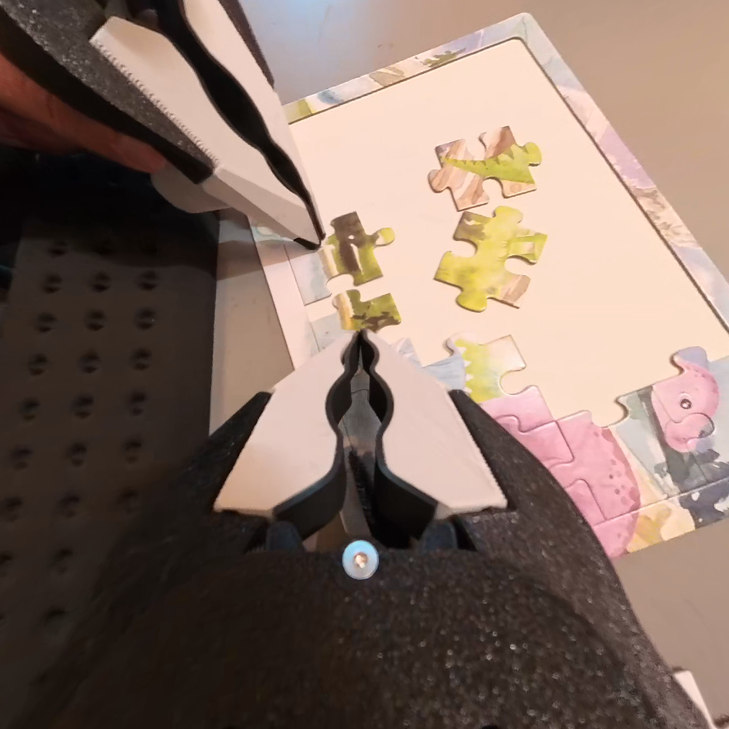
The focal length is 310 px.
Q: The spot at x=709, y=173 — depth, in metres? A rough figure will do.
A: Approx. 0.16 meters
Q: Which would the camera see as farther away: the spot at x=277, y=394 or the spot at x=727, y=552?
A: The spot at x=727, y=552
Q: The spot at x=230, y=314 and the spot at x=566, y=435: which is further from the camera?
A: The spot at x=230, y=314
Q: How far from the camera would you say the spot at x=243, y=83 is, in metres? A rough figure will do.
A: Approx. 0.13 meters
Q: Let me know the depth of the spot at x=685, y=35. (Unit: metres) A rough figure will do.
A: Approx. 0.19 meters
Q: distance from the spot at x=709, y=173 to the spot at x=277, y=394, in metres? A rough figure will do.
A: Approx. 0.25 meters
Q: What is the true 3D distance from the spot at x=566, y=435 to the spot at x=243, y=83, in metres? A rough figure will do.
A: Approx. 0.21 meters
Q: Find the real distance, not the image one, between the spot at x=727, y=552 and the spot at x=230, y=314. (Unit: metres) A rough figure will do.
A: Approx. 0.25 meters
